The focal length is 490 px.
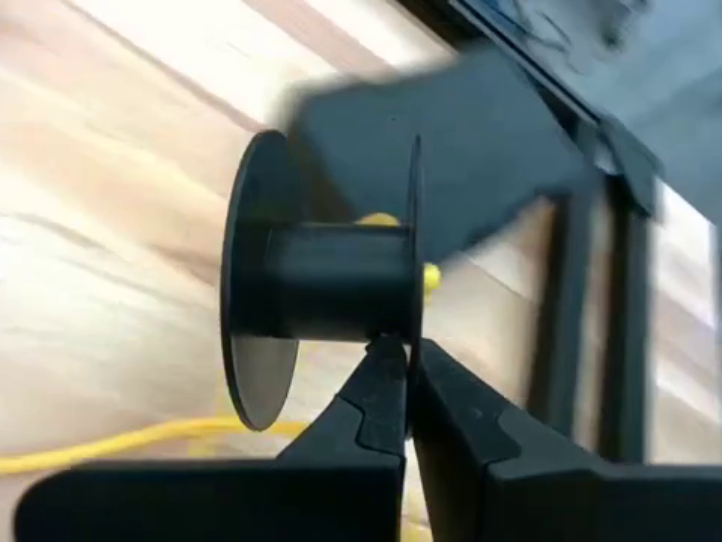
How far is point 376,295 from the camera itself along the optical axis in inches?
4.60

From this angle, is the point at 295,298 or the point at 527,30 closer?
the point at 295,298

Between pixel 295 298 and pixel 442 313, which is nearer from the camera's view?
pixel 295 298

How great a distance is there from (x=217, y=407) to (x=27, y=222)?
91 millimetres

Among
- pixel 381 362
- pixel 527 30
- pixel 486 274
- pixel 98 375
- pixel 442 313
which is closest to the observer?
pixel 381 362

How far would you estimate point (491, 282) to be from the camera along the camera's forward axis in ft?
0.856

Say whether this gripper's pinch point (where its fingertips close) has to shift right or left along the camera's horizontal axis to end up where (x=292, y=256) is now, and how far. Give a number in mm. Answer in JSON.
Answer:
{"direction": "left", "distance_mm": 28}

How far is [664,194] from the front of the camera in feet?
1.212

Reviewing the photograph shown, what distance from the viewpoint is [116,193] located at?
0.182 m

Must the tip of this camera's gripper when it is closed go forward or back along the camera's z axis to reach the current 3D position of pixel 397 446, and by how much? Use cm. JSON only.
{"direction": "back", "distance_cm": 4.8}

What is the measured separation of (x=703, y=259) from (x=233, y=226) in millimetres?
410

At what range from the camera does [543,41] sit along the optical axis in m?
1.846

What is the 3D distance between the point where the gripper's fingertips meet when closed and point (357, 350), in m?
0.103

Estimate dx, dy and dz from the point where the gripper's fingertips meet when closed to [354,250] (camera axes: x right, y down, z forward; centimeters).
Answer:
(-1.2, -2.4, 1.2)

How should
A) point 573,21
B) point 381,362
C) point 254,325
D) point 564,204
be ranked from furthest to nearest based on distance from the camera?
point 573,21, point 564,204, point 254,325, point 381,362

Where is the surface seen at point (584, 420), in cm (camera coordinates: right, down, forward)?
(11.4, 7.7, 24.7)

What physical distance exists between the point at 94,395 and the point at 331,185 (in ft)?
0.361

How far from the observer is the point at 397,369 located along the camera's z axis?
0.283 feet

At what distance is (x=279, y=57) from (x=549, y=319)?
195mm

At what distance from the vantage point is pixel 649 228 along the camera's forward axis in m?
0.322

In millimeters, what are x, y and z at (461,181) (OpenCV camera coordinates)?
(45, -40, 217)

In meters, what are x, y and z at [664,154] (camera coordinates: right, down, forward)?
(1.303, -0.501, 2.074)

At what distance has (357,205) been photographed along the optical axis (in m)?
0.187

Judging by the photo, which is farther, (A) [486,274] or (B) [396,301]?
(A) [486,274]

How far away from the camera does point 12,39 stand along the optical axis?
7.12 inches

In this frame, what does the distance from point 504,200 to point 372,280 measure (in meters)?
0.131

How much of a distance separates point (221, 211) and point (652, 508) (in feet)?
0.614
